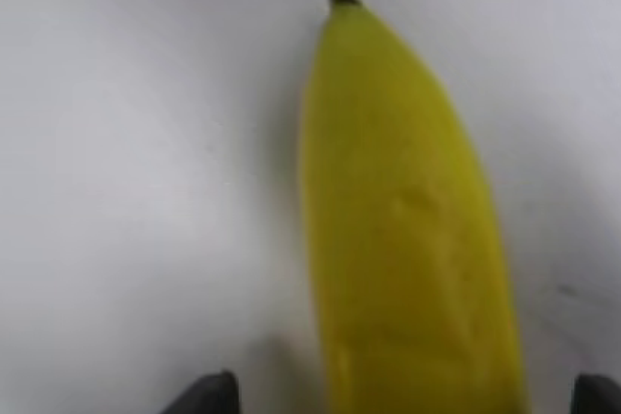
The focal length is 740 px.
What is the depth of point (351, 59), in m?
0.120
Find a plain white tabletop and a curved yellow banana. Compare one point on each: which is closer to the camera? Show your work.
Plain white tabletop: pixel (86, 166), depth ≈ 13.4 cm
Curved yellow banana: pixel (417, 333), depth ≈ 10.9 cm
Comparison: 10.9 < 13.4
Closer to the camera: curved yellow banana
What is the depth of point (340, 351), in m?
0.111
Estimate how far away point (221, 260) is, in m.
0.139
